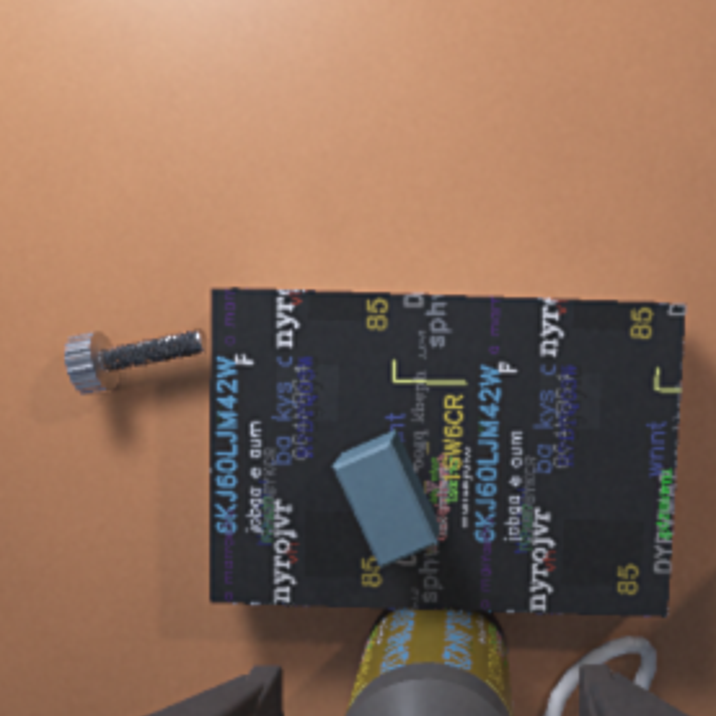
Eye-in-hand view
Query: How much larger is the depth of the bolt near [107, 358] than that of the block near [389, 500]?
A) 80 mm
B) 131 mm
C) 49 mm
D) 30 mm
Result: C)
Query: The book near [482, 432] is how far from the camera?
A) 67 mm
B) 147 mm
C) 321 mm
Result: C)
Query: Work out how far the book near [482, 432] is from the block near [389, 500].
A) 99 mm
B) 46 mm
C) 214 mm
D) 21 mm
Result: B)
Query: Please estimate how far the bolt near [107, 358] lies from pixel [572, 396].
A) 389 mm
B) 178 mm
Result: B)
Query: What distance is pixel [365, 404] from the camera at?
A) 151 mm
B) 326 mm
Result: B)
Query: If I'm looking through this camera, how far away is pixel [603, 492]?
A) 317 mm
B) 153 mm
Result: A)
Query: How far off is pixel [339, 324] from whoever took this picture?
A) 969 mm
B) 673 mm
C) 324 mm
D) 467 mm
Result: C)
Query: How far does the camera sit from pixel [484, 386]?
A) 170 mm
B) 319 mm
Result: B)
